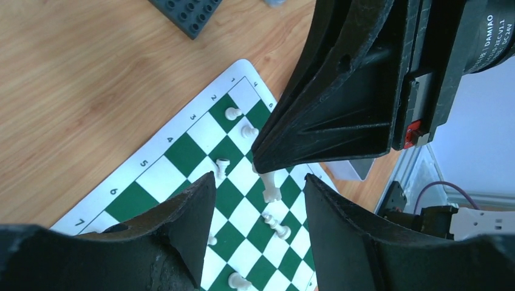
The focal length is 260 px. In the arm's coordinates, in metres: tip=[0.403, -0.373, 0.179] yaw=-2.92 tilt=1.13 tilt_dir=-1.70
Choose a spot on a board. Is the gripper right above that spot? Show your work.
Board: pixel (199, 137)
Spot straight below the gripper: (170, 178)
Gap right in the image ≈ 0.031 m
Gap up in the image ≈ 0.047 m
Image right, in the arm's axes = (cos(yaw), sin(yaw)) = (cos(-2.92), sin(-2.92)) = (-0.976, -0.220)
Image up, in the arm's axes = (-sin(yaw), cos(yaw)) = (0.220, -0.976)
Move = gap right × image right + gap up × image up = 0.031 × (-0.976, -0.220) + 0.047 × (0.220, -0.976) = (-0.020, -0.053) m
Goal = tip + move = (0.403, -0.373) + (-0.020, -0.053) = (0.383, -0.426) m
Length of the move = √((-0.020)² + (-0.053)²) = 0.057 m
Lined up (within 0.02 m)? 0.057 ≥ 0.02, so no
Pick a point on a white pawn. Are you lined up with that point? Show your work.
White pawn: pixel (283, 230)
Spot straight below the gripper: (170, 178)
Gap right in the image ≈ 0.154 m
Gap up in the image ≈ -0.068 m
Image right, in the arm's axes = (cos(yaw), sin(yaw)) = (cos(-2.92), sin(-2.92)) = (-0.976, -0.220)
Image up, in the arm's axes = (-sin(yaw), cos(yaw)) = (0.220, -0.976)
Move = gap right × image right + gap up × image up = 0.154 × (-0.976, -0.220) + (-0.068) × (0.220, -0.976) = (-0.165, 0.032) m
Goal = tip + move = (0.403, -0.373) + (-0.165, 0.032) = (0.238, -0.341) m
Length of the move = √((-0.165)² + 0.032²) = 0.168 m
Lined up (within 0.02 m)? 0.168 ≥ 0.02, so no
